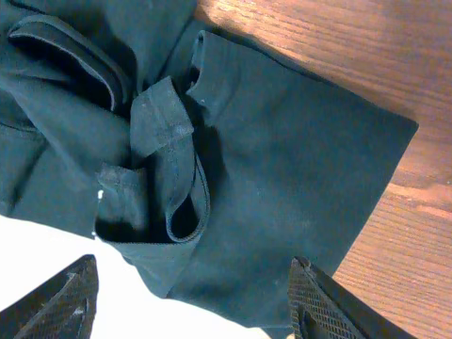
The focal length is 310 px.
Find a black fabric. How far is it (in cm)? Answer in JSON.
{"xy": [137, 132], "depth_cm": 20.4}
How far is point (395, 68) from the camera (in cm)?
23.7
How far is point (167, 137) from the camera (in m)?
0.200
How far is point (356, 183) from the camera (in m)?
0.233
